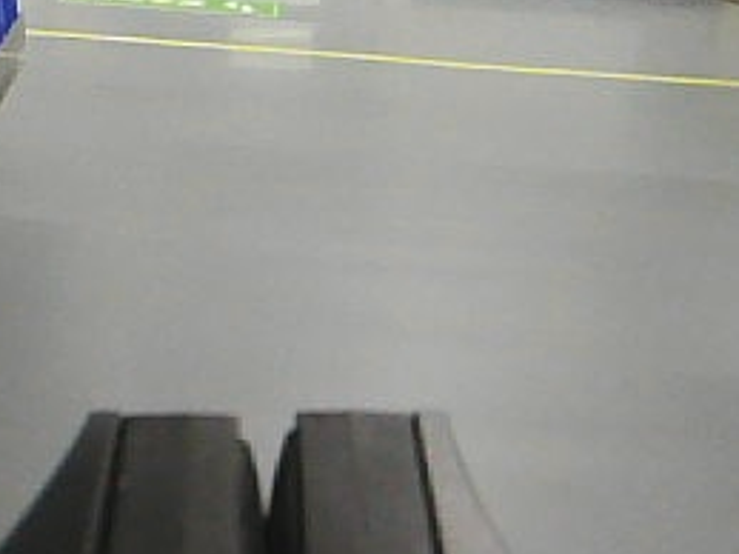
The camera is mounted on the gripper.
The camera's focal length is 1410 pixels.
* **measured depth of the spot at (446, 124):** 12.0 ft
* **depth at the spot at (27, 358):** 7.3 ft
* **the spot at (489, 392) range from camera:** 7.5 ft
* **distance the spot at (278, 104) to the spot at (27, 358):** 5.3 ft
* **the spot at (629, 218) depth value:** 10.2 ft
